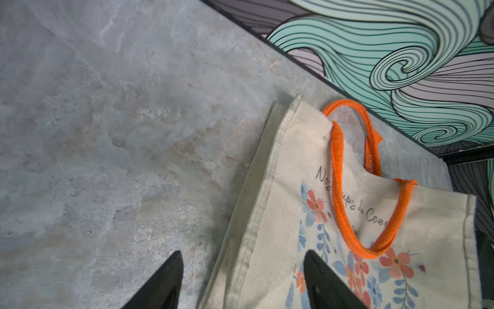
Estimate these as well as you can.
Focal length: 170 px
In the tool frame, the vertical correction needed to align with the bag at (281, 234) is 0.076 m down.
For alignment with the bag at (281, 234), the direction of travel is right.
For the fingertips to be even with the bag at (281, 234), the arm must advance 0.076 m.
